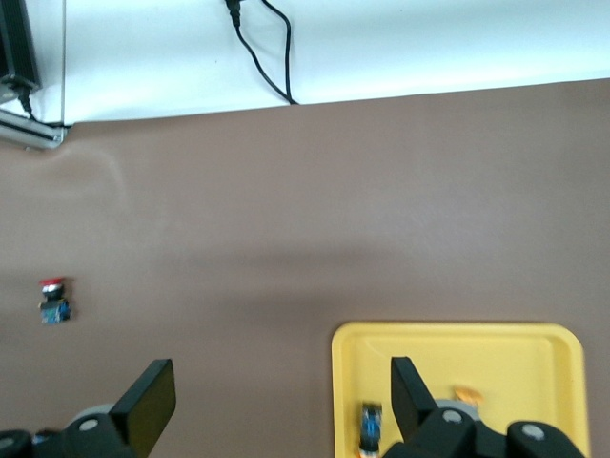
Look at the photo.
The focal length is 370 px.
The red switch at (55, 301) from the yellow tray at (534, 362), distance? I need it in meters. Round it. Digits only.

0.78

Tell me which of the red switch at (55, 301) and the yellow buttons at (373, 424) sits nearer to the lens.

yellow buttons

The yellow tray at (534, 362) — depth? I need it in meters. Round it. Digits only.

0.52

